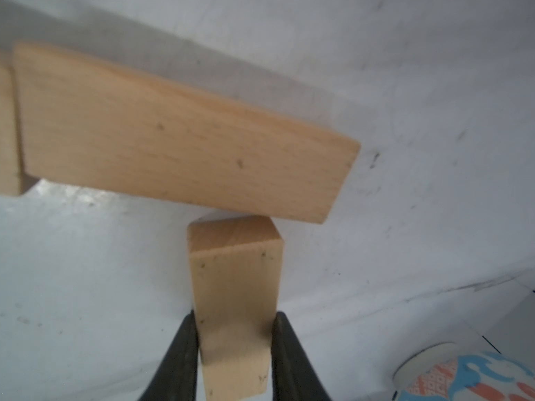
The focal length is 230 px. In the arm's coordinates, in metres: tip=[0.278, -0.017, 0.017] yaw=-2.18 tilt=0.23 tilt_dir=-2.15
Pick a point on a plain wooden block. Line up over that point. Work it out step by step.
Plain wooden block: at (235, 249)
Where the gripper would land: (236, 325)
Error right in the picture ≈ -0.002 m
Error up in the picture ≈ 0.043 m
Picture right, in the arm's axes = (cos(yaw), sin(yaw)) = (cos(-2.18), sin(-2.18)) = (-0.572, -0.820)
Picture up, in the arm's axes = (-sin(yaw), cos(yaw)) = (0.820, -0.572)
Move = error right × picture right + error up × picture up = -0.002 × (-0.572, -0.820) + 0.043 × (0.820, -0.572) = (0.036, -0.023) m
New position = tip + move = (0.278, -0.017) + (0.036, -0.023) = (0.314, -0.040) m
Distance to move = √(0.036² + (-0.023)²) = 0.043 m
Already lined up (within 0.02 m)? 0.043 ≥ 0.02, so no
